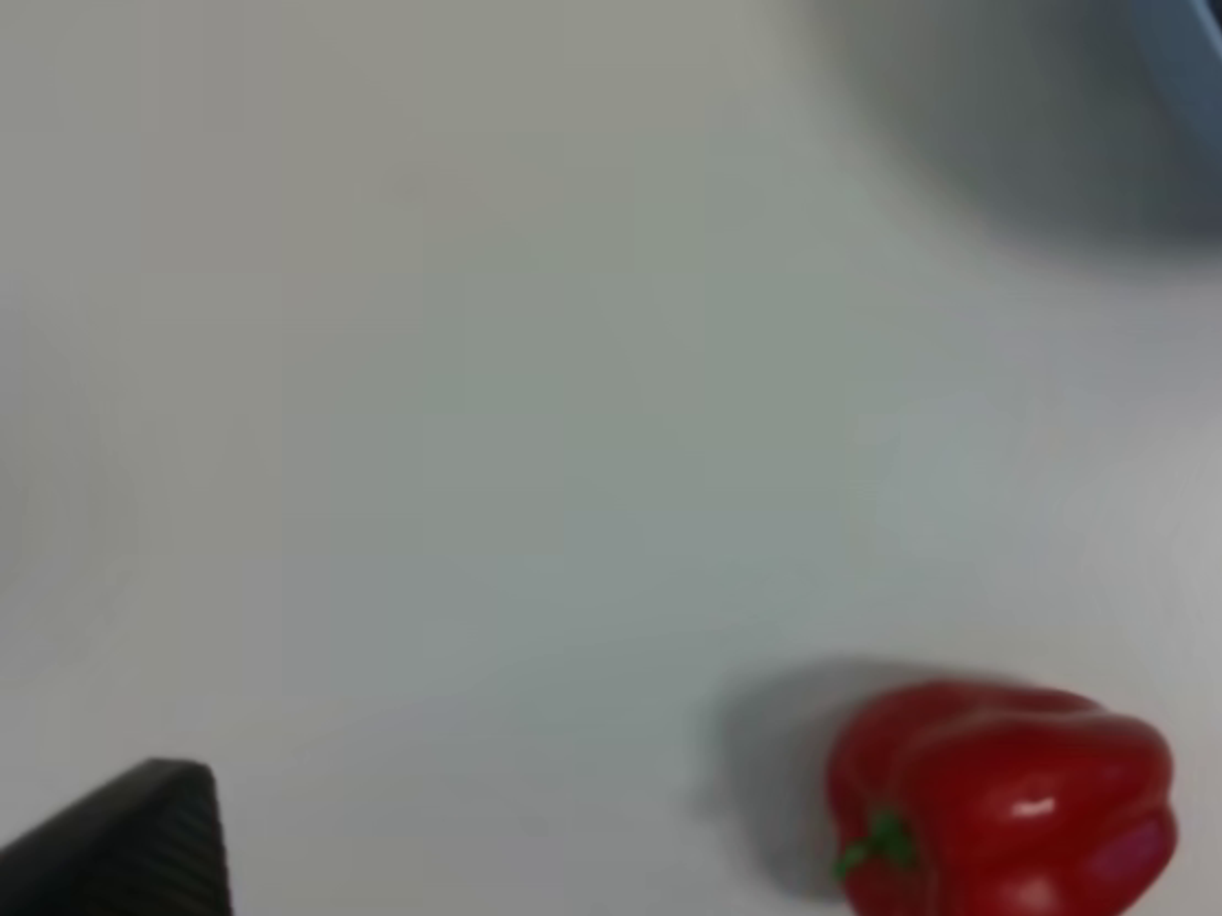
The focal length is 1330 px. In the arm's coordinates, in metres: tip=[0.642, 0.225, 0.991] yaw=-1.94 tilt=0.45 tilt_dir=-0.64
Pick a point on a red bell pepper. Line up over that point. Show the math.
Red bell pepper: at (1002, 818)
Going straight down, the gripper lands at: (611, 661)
Error right in the image ≈ 0.087 m
Error up in the image ≈ -0.033 m
Image right, in the arm's axes = (cos(yaw), sin(yaw)) = (cos(-1.94), sin(-1.94)) = (-0.361, -0.933)
Image up, in the arm's axes = (-sin(yaw), cos(yaw)) = (0.933, -0.361)
Move = error right * image right + error up * image up = 0.087 * (-0.361, -0.933) + (-0.033) * (0.933, -0.361) = (-0.062, -0.069) m
New position = tip + move = (0.642, 0.225) + (-0.062, -0.069) = (0.580, 0.156) m
Distance to move = sqrt((-0.062)^2 + (-0.069)^2) = 0.093 m
Lined up before the move (within 0.02 m)? 0.093 >= 0.02, so no
